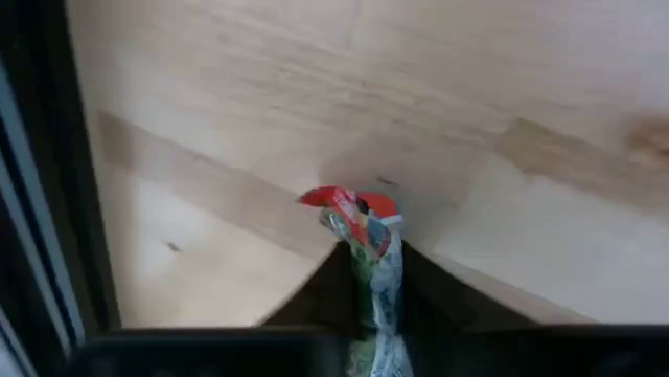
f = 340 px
1. Estimate the distance that separates the spot at pixel [309, 296] and the silver-green granola bar near [369, 251]. Use a full sentence.
The real-world distance between the spot at pixel [309, 296] and the silver-green granola bar near [369, 251] is approximately 1.0in.
2. Tell me how far into the scene the silver-green granola bar near [369, 251] sits, measured from the camera. Use a full sentence.
The silver-green granola bar near [369, 251] has a depth from the camera of 3.5in.
3. What's the z-distance of the spot at pixel [583, 42] from the camera? Use a full sentence.
As far as I can tell, the spot at pixel [583, 42] is 2.8in from the camera.
4. Would you say the spot at pixel [335, 125] is behind the spot at pixel [320, 288], depth-wise, from the camera's view? (Y/N)
Y
5. What distance is the spot at pixel [309, 296] from the camera at? Use a full sentence.
The spot at pixel [309, 296] lies at roughly 2.7in from the camera.
